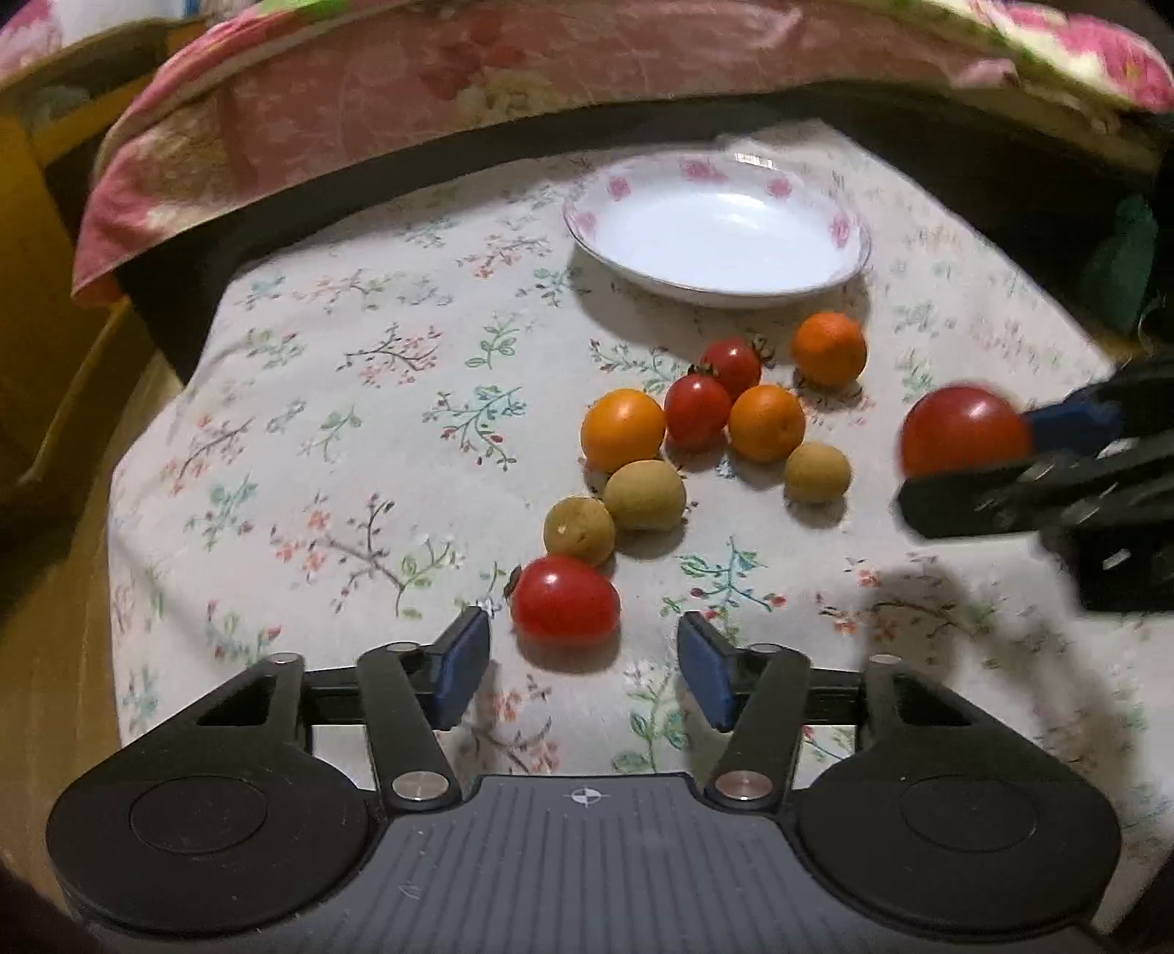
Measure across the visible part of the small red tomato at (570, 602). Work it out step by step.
True span ≈ 3.4 cm
Endpoints: (512, 624), (614, 587)
Apparent span = √((614 - 512)² + (624 - 587)²) = 109 px
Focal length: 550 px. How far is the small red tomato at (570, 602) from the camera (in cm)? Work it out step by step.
Distance from the camera = focal length · true span / apparent span = 550 · 3.4 / 109 = 17.2 cm
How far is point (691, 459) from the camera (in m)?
0.22
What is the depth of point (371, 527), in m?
0.21
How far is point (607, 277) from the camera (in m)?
0.30
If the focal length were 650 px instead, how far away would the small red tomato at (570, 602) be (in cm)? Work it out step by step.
Distance from the camera = focal length · true span / apparent span = 650 · 3.4 / 109 = 20.3 cm
